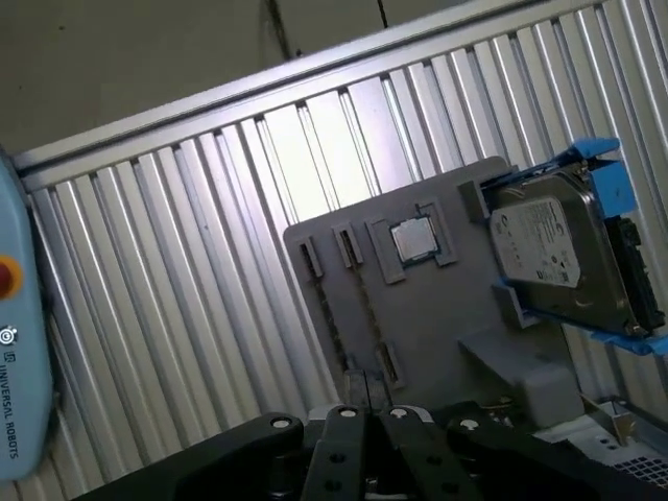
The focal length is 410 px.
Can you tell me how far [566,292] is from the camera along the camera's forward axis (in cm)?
26.6

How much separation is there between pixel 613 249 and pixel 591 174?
42mm

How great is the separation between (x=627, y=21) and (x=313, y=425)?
444mm

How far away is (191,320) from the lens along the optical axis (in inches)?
14.65

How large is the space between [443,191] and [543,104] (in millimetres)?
121

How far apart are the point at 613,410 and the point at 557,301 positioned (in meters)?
0.164

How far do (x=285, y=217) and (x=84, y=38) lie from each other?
3.433 feet

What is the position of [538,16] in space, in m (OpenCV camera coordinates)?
(0.180, -0.212, 0.362)

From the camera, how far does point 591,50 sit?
0.363 metres

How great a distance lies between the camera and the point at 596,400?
372 mm

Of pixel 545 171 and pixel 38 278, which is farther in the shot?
pixel 38 278

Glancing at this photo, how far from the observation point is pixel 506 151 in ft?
1.202

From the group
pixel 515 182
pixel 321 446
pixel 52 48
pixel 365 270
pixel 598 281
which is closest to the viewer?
pixel 321 446

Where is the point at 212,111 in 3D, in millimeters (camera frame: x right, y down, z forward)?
(-110, -130, 369)

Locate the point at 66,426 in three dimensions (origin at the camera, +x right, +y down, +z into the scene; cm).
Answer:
(-24.7, 15.7, 37.5)

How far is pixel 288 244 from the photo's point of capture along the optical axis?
0.362 m

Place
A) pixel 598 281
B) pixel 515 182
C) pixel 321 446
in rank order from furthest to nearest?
pixel 515 182
pixel 598 281
pixel 321 446

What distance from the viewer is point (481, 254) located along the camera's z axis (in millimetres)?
360

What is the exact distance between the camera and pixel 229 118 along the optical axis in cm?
36.5

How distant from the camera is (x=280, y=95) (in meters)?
0.364

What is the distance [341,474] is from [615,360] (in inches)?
15.33

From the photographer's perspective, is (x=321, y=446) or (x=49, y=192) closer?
(x=321, y=446)
